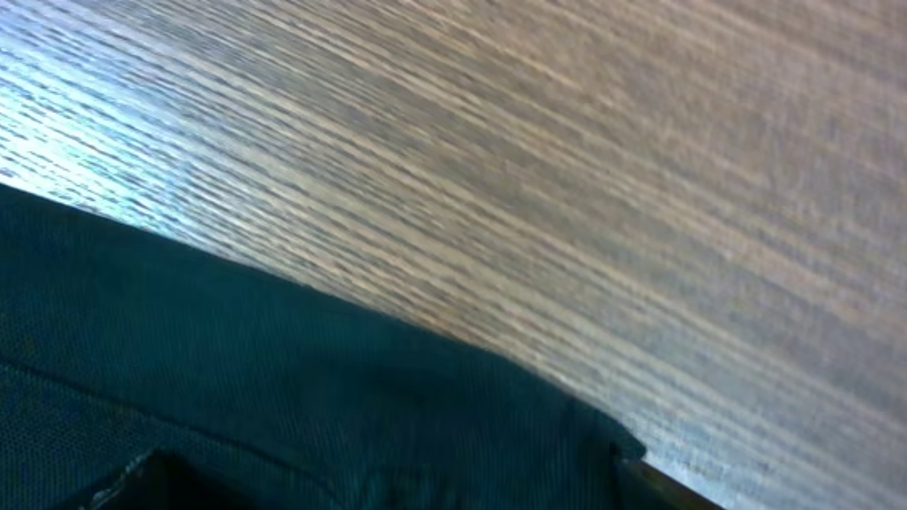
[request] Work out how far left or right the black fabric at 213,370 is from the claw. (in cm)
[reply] left 3.6 cm
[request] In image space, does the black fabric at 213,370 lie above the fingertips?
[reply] yes
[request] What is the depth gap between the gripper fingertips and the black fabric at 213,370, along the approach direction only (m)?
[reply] about 0.013 m
